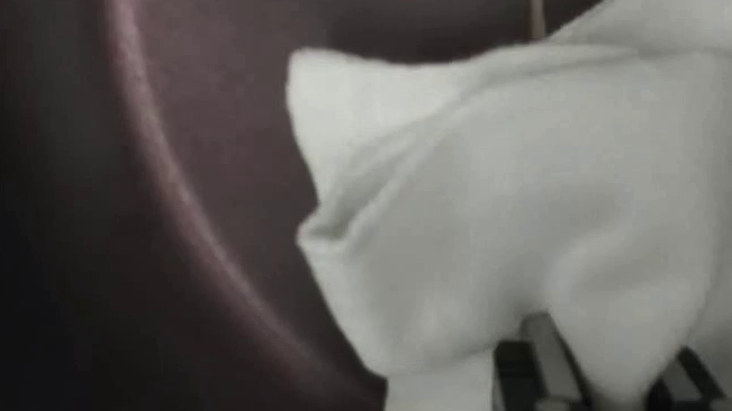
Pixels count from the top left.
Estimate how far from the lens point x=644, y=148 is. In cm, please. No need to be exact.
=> 14 cm
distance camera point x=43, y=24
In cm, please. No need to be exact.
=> 18 cm
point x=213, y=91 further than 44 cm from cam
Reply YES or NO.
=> NO
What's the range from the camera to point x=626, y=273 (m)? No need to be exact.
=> 0.14 m
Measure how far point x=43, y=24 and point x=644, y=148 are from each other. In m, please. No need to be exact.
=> 0.12 m
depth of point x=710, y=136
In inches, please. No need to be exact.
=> 6 in
